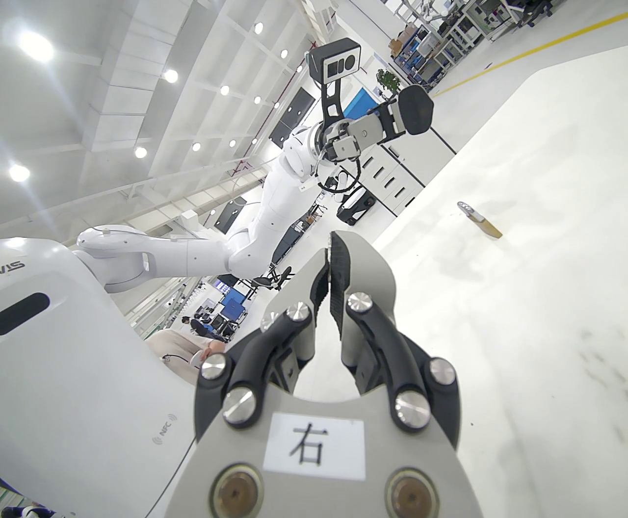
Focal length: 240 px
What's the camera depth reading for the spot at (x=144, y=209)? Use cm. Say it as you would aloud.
four hundred eighty-eight centimetres
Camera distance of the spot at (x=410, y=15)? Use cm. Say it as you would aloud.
four hundred seventy-eight centimetres
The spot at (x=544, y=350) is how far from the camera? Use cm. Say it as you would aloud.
eighteen centimetres
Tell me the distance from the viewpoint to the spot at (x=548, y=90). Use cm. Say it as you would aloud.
thirty-seven centimetres
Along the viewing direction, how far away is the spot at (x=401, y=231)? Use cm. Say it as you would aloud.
fifty-seven centimetres
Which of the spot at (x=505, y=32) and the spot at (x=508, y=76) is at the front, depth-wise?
the spot at (x=508, y=76)
